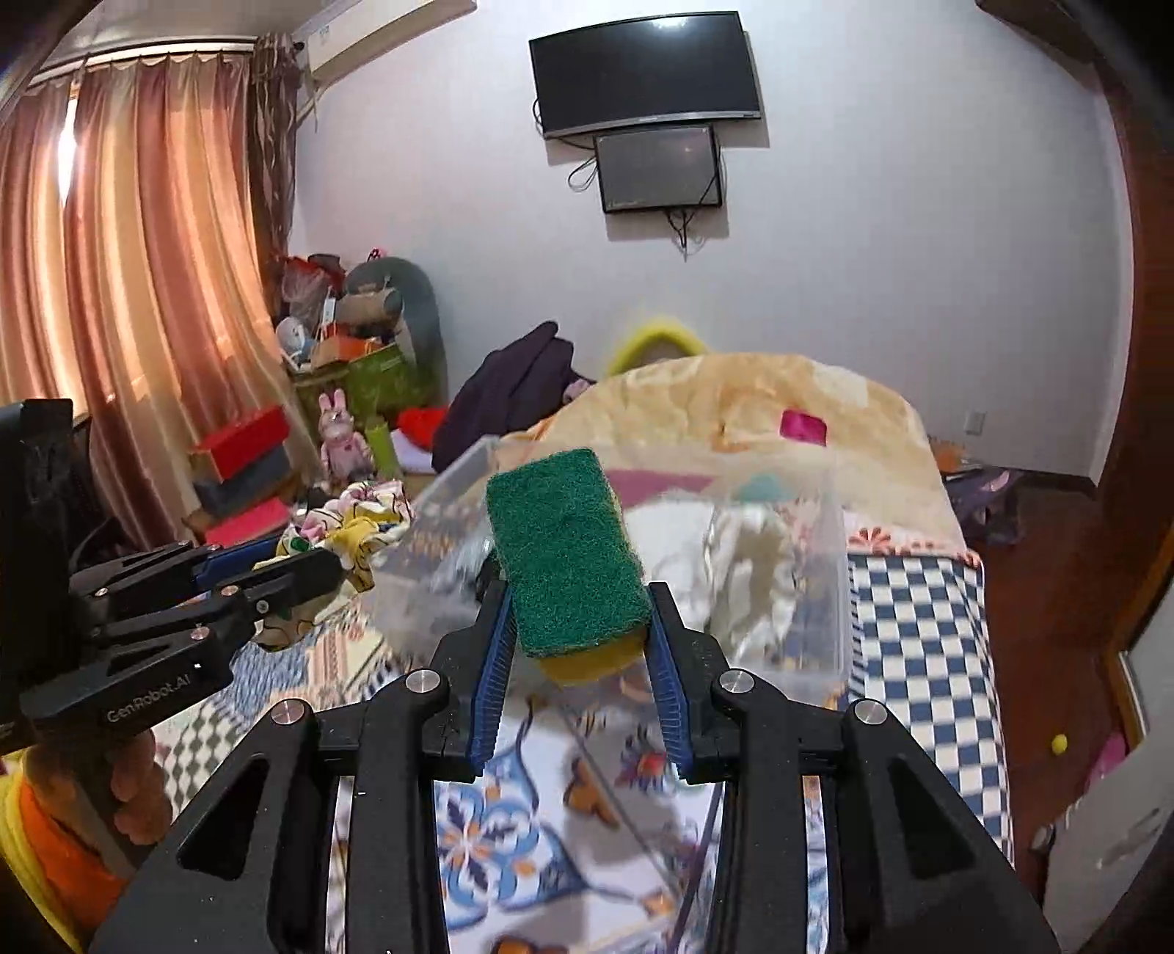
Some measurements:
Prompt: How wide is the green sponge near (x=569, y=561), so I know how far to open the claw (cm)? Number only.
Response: 3.4

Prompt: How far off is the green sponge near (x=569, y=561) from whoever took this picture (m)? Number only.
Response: 0.119

